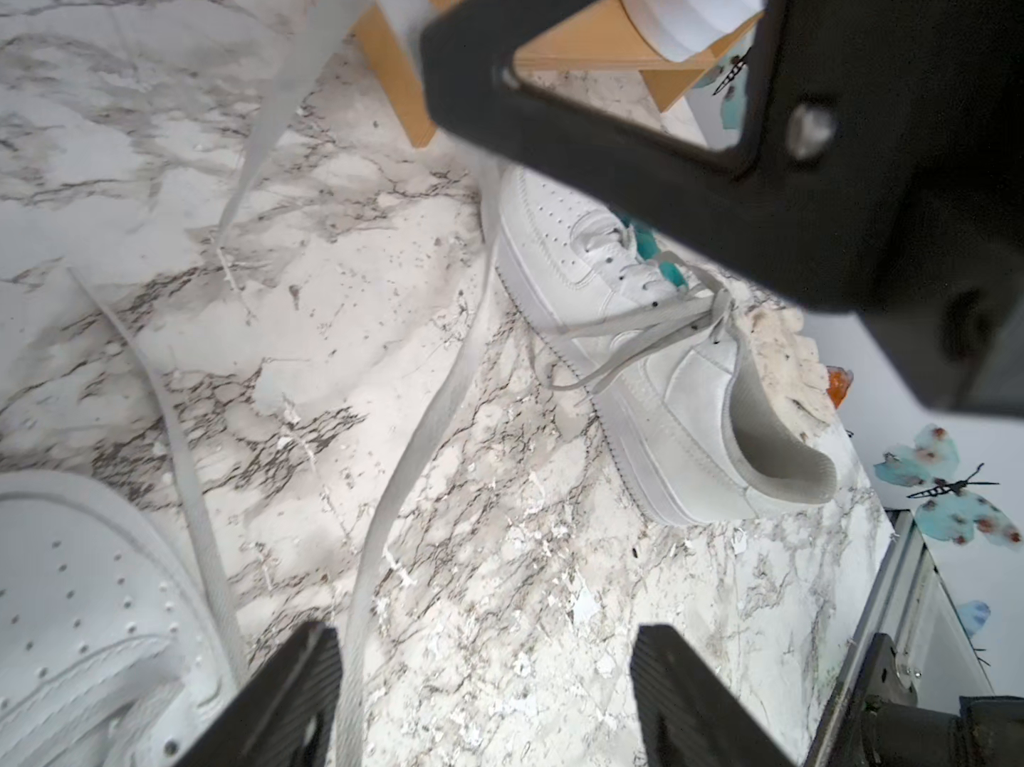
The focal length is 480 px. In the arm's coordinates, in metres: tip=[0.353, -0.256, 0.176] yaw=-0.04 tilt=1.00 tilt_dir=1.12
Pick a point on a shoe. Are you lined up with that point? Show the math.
Shoe: at (24, 660)
Where the gripper would land if lowered straight down: (298, 617)
Gap right in the picture ≈ -0.085 m
Gap up in the picture ≈ -0.006 m
Picture right, in the arm's axes = (cos(yaw), sin(yaw)) = (cos(-0.04), sin(-0.04)) = (0.999, -0.040)
Picture up, in the arm's axes = (-sin(yaw), cos(yaw)) = (0.040, 0.999)
Move = gap right * picture right + gap up * picture up = -0.085 * (0.999, -0.040) + (-0.006) * (0.040, 0.999) = (-0.085, -0.003) m
Target = tip + move = (0.353, -0.256) + (-0.085, -0.003) = (0.268, -0.259) m
Length of the move = sqrt((-0.085)^2 + (-0.003)^2) = 0.085 m
Lined up (within 0.02 m)? 0.085 >= 0.02, so no
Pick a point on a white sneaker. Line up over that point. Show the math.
White sneaker: at (708, 456)
Where the gripper would land if lowered straight down: (298, 617)
Gap right in the picture ≈ 0.211 m
Gap up in the picture ≈ 0.081 m
Picture right, in the arm's axes = (cos(yaw), sin(yaw)) = (cos(-0.04), sin(-0.04)) = (0.999, -0.040)
Picture up, in the arm's axes = (-sin(yaw), cos(yaw)) = (0.040, 0.999)
Move = gap right * picture right + gap up * picture up = 0.211 * (0.999, -0.040) + 0.081 * (0.040, 0.999) = (0.214, 0.072) m
Target = tip + move = (0.353, -0.256) + (0.214, 0.072) = (0.567, -0.184) m
Length of the move = sqrt(0.214^2 + 0.072^2) = 0.226 m
Lined up already (within 0.02 m)? 0.226 >= 0.02, so no
